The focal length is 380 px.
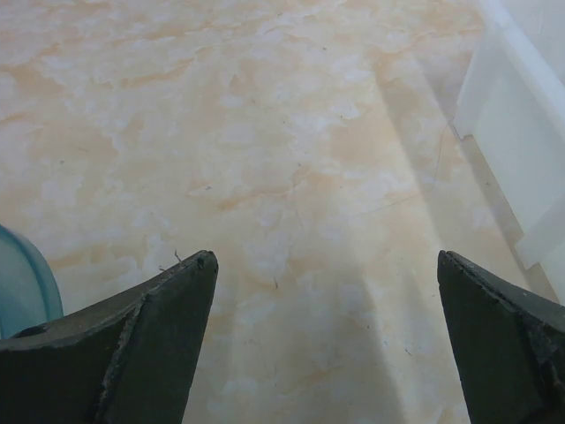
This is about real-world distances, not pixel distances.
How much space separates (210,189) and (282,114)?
73 millimetres

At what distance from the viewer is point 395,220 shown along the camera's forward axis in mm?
212

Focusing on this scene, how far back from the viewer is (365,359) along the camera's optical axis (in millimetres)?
179

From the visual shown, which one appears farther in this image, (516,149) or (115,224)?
(115,224)

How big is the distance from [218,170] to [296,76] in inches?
3.74

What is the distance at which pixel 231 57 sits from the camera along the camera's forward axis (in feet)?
0.981

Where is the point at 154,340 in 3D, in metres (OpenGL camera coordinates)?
(-0.032, -0.033, -0.101)

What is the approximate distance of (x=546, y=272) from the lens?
178 millimetres

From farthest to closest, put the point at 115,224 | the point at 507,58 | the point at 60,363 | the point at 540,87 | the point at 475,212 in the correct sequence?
the point at 115,224
the point at 475,212
the point at 507,58
the point at 540,87
the point at 60,363

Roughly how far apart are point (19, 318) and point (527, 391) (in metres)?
0.143

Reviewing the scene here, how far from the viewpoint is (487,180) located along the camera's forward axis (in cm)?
21.6

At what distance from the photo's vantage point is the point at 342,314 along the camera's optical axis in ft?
0.628

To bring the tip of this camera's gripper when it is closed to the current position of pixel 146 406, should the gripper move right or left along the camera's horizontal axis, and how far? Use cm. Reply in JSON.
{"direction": "left", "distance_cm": 5.0}

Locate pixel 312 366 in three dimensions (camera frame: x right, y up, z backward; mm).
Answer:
(14, -74, -182)

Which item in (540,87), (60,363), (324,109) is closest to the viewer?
(60,363)

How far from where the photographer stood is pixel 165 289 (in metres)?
0.108

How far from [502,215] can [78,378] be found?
21.1 cm

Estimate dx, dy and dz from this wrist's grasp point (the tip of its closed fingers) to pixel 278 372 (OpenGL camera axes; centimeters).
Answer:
(-1.8, -5.7, -3.4)

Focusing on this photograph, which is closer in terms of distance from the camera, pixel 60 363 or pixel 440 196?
pixel 60 363

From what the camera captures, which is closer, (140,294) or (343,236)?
(140,294)

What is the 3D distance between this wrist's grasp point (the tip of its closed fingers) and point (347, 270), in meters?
0.058

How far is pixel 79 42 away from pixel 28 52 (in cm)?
4.1

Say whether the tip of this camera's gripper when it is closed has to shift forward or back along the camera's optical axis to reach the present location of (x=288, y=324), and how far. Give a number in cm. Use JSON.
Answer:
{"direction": "forward", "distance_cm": 4.5}

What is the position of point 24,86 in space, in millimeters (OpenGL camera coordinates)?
(-195, 96, -311)

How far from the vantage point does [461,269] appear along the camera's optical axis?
116 millimetres

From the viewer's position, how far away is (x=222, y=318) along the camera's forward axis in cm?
20.0

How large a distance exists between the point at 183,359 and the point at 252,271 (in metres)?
0.091
